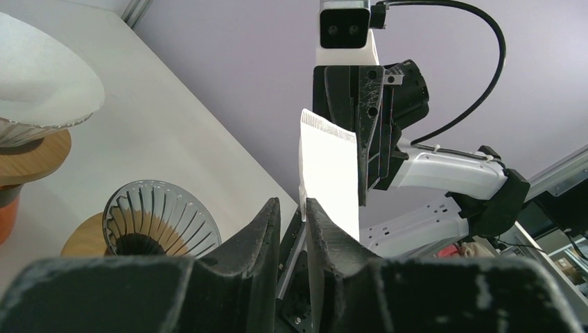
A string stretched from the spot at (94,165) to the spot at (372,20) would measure forty-three centimetres.
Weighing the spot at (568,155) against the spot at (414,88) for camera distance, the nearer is the spot at (414,88).
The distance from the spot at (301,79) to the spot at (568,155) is sixty-eight centimetres.
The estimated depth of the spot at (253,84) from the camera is eighty-one centimetres.
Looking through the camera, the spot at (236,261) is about seven centimetres away.
